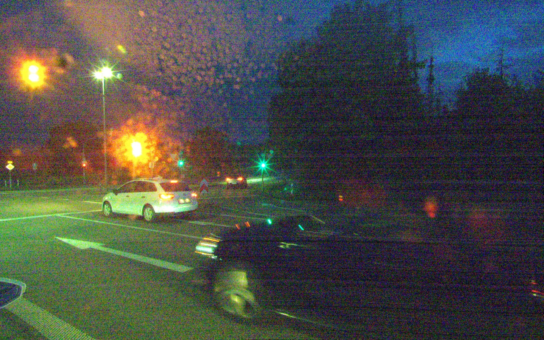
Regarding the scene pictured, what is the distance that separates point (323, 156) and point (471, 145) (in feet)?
30.9

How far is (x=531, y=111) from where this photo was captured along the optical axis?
46.0ft

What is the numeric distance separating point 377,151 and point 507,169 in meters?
6.42

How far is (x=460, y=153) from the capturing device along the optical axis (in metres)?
15.2

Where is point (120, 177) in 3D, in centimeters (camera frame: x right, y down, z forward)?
(-2453, 39, 4499)

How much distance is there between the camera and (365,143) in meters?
19.3

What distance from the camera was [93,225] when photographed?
8620mm

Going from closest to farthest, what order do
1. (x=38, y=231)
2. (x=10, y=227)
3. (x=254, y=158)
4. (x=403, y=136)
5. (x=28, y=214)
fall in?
1. (x=38, y=231)
2. (x=10, y=227)
3. (x=28, y=214)
4. (x=403, y=136)
5. (x=254, y=158)

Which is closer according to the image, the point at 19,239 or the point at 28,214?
the point at 19,239

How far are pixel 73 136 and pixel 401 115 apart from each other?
53757mm

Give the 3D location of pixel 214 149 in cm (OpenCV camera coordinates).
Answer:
(-1411, -617, 6829)

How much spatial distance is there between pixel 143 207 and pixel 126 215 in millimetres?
1955

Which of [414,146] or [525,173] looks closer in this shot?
[525,173]

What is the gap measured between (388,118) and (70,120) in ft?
175

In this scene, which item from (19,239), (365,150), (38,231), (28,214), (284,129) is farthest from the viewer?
(284,129)

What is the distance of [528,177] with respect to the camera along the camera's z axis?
13.3 meters

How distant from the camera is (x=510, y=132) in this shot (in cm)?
1428

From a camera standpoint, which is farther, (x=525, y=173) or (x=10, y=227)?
(x=525, y=173)

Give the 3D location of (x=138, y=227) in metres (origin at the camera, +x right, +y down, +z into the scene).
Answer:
(-4.02, 1.50, 8.36)

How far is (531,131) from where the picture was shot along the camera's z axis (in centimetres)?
1334

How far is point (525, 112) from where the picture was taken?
13727 millimetres

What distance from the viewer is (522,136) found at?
14.0 meters

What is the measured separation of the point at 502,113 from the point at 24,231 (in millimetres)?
24276
